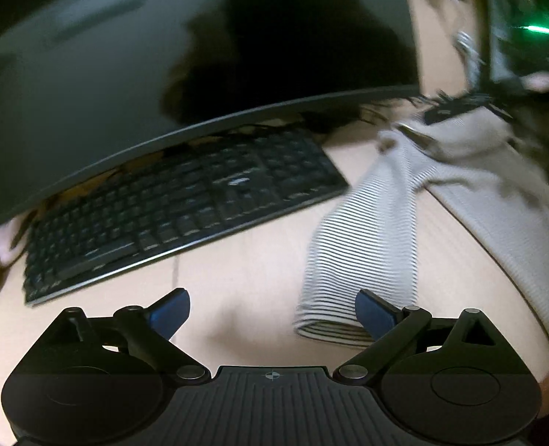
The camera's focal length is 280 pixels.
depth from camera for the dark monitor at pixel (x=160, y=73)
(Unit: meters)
0.27 m.
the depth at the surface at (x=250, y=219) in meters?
0.31 m.
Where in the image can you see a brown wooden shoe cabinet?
Brown wooden shoe cabinet not found.
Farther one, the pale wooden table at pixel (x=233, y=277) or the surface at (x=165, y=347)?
The pale wooden table at pixel (x=233, y=277).
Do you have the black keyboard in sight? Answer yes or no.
Yes.
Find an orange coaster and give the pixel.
Not visible.
